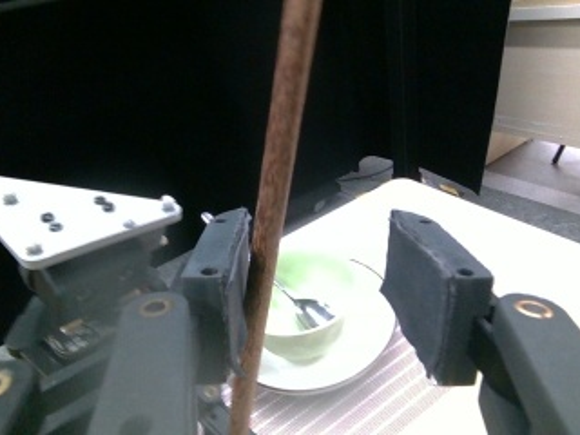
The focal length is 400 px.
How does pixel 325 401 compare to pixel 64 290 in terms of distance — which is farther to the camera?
pixel 325 401

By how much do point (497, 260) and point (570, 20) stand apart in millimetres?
1283

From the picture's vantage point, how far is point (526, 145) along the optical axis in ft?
6.607

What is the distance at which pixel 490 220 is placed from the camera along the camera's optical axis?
51.7cm

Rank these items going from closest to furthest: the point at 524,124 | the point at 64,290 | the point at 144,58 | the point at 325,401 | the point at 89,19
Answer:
the point at 64,290
the point at 325,401
the point at 89,19
the point at 144,58
the point at 524,124

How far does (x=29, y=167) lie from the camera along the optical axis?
3.506ft

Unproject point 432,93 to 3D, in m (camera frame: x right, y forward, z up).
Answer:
(0.525, 1.456, 0.459)

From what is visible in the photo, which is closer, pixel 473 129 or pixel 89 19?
pixel 89 19

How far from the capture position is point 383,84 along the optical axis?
157.5 centimetres

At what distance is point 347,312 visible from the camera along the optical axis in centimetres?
34.3

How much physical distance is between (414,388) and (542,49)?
1.515m

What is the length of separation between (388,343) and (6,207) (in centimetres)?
34.0

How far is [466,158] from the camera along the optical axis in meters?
1.461

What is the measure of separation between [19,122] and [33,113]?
43 millimetres

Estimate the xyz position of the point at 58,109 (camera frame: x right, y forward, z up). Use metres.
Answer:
(-0.628, 1.054, 0.294)

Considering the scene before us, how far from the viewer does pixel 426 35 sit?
1.368 meters

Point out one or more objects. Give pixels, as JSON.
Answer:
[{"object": "chopstick", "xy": [281, 136]}]

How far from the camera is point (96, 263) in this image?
0.161m
